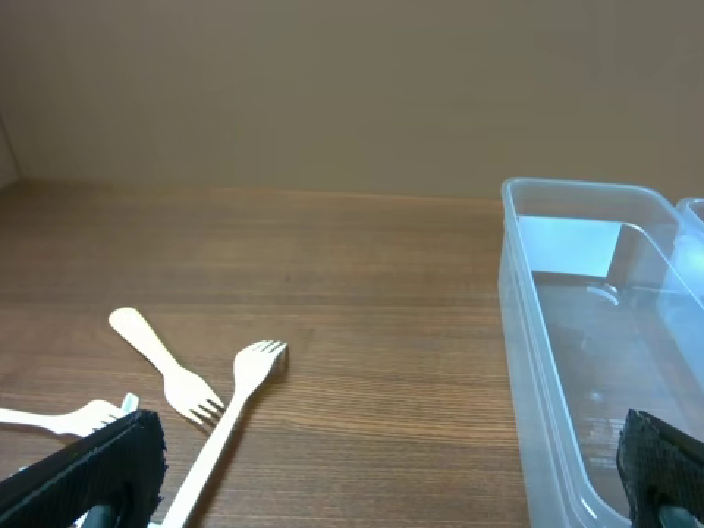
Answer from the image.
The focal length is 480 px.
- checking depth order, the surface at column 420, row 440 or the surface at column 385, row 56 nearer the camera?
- Between the surface at column 420, row 440 and the surface at column 385, row 56, the one that comes first in depth is the surface at column 420, row 440.
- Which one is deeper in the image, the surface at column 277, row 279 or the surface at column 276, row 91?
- Of the surface at column 276, row 91 and the surface at column 277, row 279, the more distant from the viewpoint is the surface at column 276, row 91.
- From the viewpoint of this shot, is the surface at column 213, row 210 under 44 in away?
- Yes.
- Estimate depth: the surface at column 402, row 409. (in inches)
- In camera coordinates, the surface at column 402, row 409 has a depth of 12.3 in.
